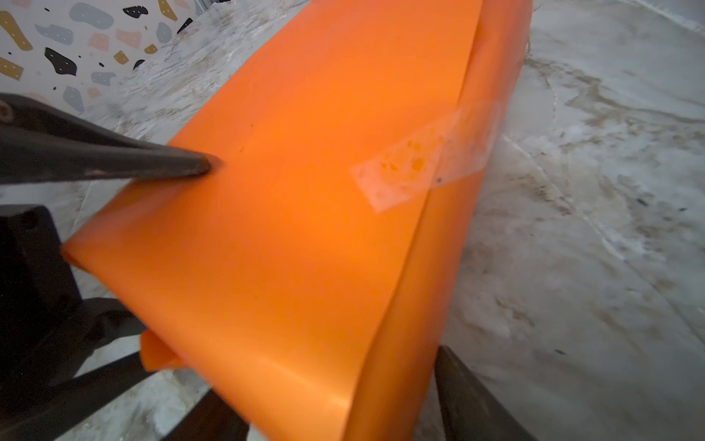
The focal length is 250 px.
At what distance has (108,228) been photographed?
0.098 meters

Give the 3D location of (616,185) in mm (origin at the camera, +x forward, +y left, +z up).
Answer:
(125, -137, 16)

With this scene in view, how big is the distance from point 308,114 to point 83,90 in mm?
658

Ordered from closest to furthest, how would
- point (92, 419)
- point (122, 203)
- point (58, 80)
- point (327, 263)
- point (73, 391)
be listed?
point (327, 263)
point (73, 391)
point (122, 203)
point (92, 419)
point (58, 80)

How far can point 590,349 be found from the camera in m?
0.097

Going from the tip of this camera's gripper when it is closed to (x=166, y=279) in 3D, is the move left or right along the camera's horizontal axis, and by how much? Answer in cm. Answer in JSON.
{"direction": "left", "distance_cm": 5.4}

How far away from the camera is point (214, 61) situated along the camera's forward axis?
1.241ft

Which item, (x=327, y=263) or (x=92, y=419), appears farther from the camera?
(x=92, y=419)

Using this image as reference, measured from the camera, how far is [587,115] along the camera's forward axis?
150mm

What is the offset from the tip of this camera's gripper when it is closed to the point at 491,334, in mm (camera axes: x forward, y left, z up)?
(13, -63, 3)

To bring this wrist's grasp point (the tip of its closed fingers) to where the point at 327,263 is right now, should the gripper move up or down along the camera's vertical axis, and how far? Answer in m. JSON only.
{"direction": "up", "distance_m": 0.040}

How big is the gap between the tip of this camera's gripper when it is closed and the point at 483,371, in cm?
5.8

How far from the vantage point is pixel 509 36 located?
9.5cm

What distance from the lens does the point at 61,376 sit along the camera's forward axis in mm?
88

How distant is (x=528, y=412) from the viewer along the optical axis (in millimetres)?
93

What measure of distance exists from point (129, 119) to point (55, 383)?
391 mm

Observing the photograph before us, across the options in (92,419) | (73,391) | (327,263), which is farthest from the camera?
(92,419)

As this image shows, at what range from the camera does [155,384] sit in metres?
0.141

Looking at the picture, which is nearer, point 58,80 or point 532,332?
point 532,332

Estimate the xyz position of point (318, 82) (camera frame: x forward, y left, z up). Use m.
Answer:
(0.105, 0.012, 0.054)

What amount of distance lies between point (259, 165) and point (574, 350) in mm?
140

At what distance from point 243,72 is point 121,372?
14.3 cm

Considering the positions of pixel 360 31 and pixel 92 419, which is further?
pixel 92 419

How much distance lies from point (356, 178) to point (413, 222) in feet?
0.070

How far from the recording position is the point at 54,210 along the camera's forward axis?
28.2cm

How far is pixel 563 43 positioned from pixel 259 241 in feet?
0.848

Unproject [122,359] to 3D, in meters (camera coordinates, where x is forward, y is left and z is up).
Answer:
(0.095, 0.086, -0.050)
